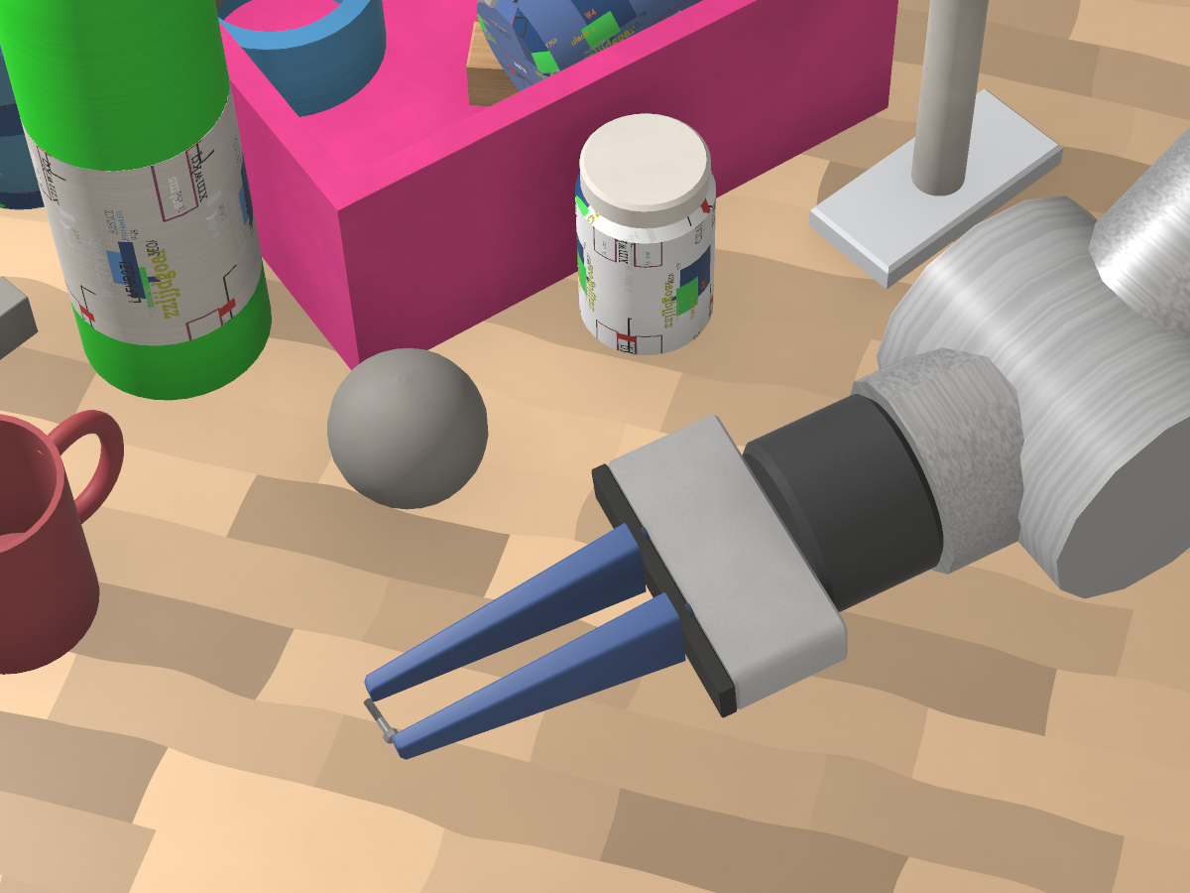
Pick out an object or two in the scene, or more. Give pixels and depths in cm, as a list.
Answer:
- bolt (380, 720): 92.2 cm
- mug (56, 546): 111.5 cm

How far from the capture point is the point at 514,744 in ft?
3.722

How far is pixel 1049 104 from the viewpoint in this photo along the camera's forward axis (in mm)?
1341

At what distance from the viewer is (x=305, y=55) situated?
1.309m

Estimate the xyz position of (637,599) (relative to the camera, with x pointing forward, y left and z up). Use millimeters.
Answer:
(1175, -18, -66)

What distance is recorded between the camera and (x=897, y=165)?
1299 mm

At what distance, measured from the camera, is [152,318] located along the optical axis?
1196 millimetres

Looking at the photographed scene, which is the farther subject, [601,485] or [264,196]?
[264,196]

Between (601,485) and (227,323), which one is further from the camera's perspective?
(227,323)

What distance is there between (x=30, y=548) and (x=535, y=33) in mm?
336

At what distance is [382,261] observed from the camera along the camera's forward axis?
1.192m

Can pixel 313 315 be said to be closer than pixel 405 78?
Yes

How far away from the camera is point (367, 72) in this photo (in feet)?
4.423

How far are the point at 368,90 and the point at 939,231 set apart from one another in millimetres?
292

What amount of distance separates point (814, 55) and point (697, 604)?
42.8cm

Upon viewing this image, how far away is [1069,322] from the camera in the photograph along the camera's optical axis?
927 mm

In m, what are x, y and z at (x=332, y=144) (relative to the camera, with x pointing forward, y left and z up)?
(1.330, 0.127, 0.147)

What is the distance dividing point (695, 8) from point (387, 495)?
25.7cm
